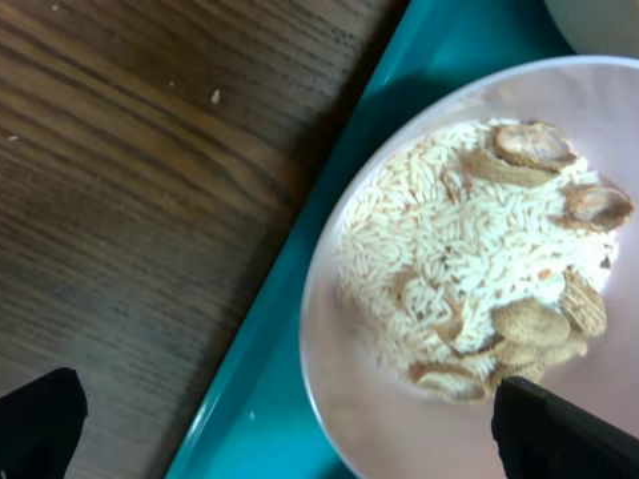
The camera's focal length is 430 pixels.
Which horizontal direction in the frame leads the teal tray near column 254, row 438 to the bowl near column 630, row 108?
Right
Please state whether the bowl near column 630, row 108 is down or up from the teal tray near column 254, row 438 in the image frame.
Up
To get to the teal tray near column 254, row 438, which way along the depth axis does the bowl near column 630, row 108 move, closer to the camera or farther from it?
Farther
